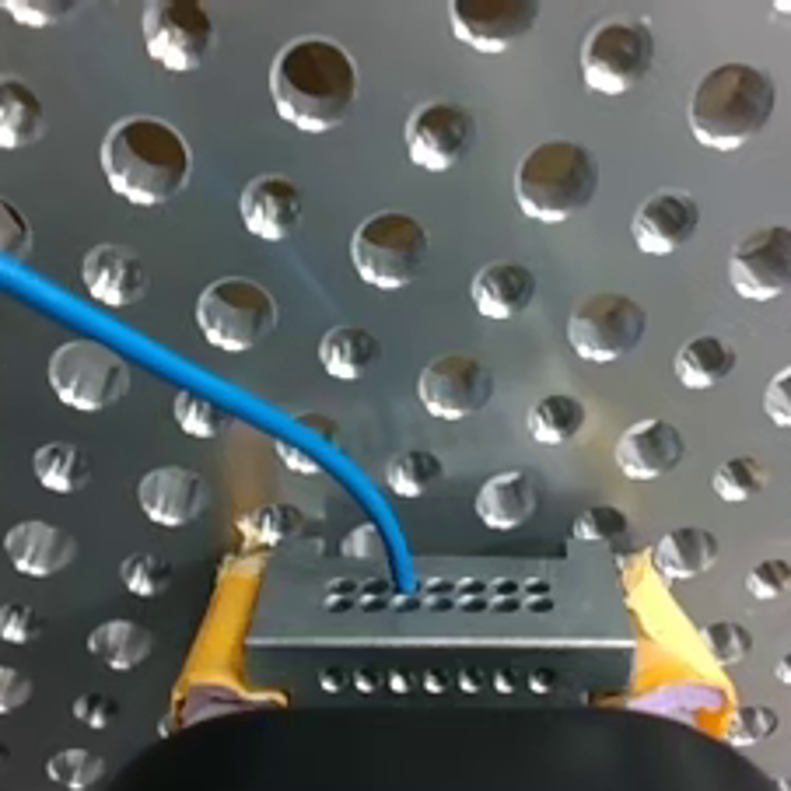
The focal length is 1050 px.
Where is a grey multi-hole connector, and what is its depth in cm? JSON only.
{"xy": [509, 635], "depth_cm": 10.8}
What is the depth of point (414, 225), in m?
0.123
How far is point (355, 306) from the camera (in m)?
0.126
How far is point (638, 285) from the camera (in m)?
0.127
